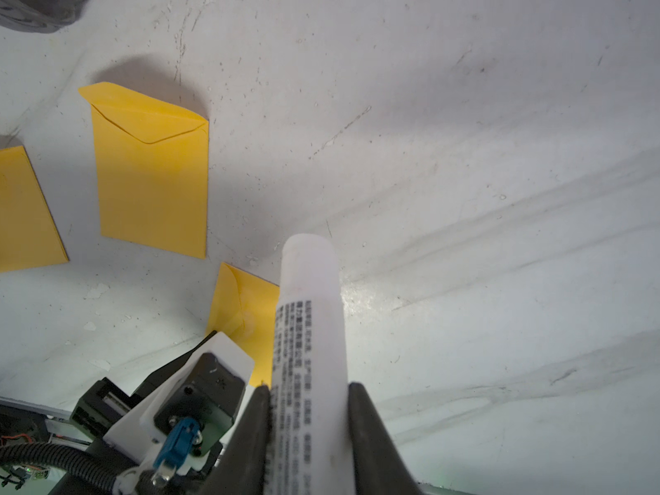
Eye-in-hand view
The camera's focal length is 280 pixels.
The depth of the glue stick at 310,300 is 9.1cm.
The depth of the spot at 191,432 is 12.7cm.
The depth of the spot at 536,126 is 18.7cm.
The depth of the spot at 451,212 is 20.9cm.
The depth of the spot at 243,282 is 24.6cm.
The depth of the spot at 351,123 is 19.9cm.
